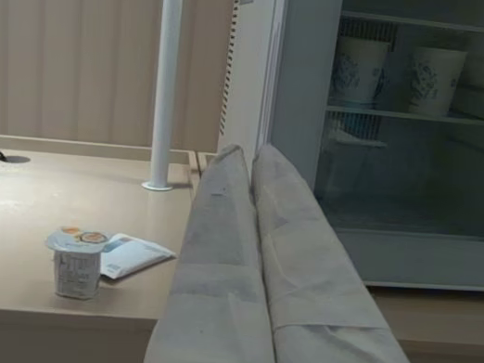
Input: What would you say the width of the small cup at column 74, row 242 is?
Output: I'd say 2.0 inches.
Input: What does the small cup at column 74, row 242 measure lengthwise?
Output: I'd put the small cup at column 74, row 242 at 2.9 inches.
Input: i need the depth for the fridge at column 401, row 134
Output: About 36.9 inches from the camera.
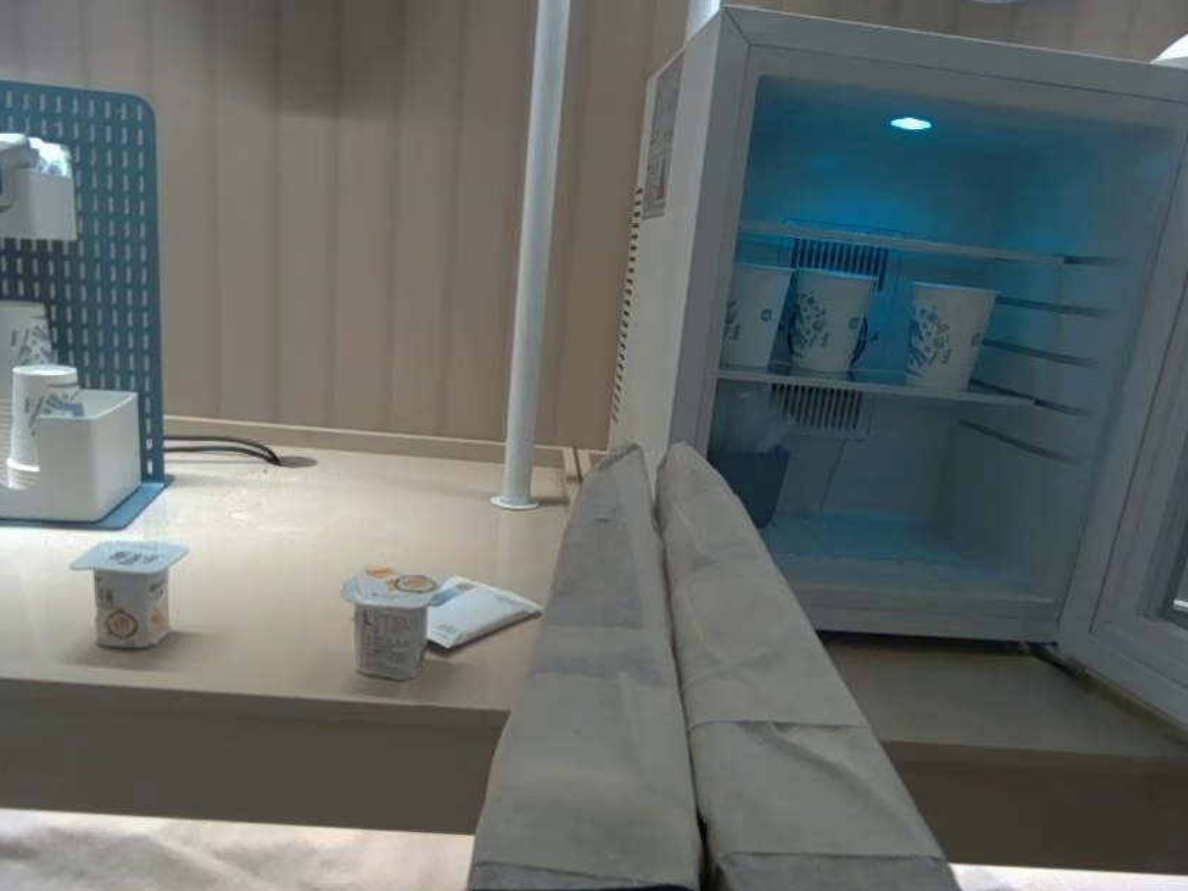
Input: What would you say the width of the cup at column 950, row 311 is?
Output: I'd say 2.4 inches.
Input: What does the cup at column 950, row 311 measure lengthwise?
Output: I'd put the cup at column 950, row 311 at 3.4 inches.
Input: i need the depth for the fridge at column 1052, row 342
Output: About 31.5 inches from the camera.
